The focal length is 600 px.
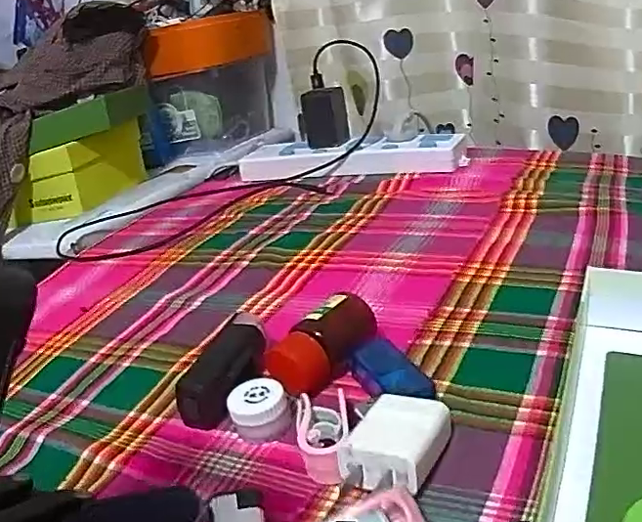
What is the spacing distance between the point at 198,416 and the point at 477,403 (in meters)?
0.132

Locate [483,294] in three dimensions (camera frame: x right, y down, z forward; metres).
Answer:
(0.098, 0.019, 0.355)

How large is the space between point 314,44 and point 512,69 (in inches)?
11.91

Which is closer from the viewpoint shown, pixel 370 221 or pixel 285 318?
pixel 285 318

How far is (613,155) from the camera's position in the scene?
60.8 cm

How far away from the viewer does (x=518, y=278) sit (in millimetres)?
368

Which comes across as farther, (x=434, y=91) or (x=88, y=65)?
(x=434, y=91)

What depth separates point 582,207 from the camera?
0.463 meters

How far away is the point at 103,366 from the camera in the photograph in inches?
14.27

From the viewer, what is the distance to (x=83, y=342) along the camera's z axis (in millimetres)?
398

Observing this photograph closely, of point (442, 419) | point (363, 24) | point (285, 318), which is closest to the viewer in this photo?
point (442, 419)

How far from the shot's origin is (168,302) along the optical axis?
1.402ft

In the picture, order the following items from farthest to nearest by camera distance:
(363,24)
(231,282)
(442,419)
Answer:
1. (363,24)
2. (231,282)
3. (442,419)

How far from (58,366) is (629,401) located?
34.5cm

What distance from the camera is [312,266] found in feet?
1.427

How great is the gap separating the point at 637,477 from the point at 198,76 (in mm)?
842

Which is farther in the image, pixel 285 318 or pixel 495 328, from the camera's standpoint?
pixel 285 318

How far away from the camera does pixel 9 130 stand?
718 millimetres

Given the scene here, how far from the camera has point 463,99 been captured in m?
0.853

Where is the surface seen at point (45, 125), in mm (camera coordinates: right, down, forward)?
(-361, -190, 718)

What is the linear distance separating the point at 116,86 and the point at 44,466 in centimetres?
62.6

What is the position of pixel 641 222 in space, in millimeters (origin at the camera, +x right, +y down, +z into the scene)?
(247, -39, 425)

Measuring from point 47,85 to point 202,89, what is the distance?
0.243 meters
